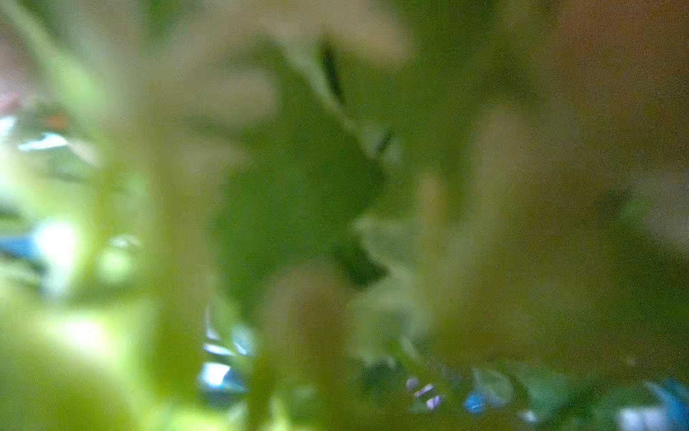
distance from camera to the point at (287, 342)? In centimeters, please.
5.0
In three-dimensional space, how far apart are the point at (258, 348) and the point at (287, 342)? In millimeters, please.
6
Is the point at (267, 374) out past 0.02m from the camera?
Yes
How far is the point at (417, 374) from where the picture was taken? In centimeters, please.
5.6
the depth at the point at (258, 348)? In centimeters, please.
5.1
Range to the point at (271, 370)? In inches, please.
2.0
